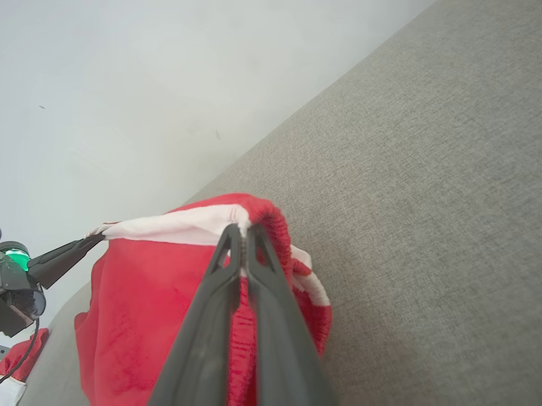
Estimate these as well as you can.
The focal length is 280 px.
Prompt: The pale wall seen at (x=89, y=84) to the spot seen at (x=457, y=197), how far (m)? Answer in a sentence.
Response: distance from the pale wall seen at (x=89, y=84) to the spot seen at (x=457, y=197) is roughly 0.550 m

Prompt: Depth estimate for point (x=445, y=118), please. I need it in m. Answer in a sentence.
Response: Measured from the camera, point (x=445, y=118) is 0.175 m away.

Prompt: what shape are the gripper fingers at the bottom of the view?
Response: long and tapered

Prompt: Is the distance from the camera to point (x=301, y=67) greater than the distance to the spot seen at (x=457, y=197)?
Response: yes

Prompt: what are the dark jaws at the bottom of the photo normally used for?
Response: they're used for gripping and holding things.

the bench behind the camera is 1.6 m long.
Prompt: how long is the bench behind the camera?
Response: 1.6 m

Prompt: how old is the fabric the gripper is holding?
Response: i can't tell its age from a photo.

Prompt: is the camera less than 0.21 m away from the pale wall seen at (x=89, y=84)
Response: no

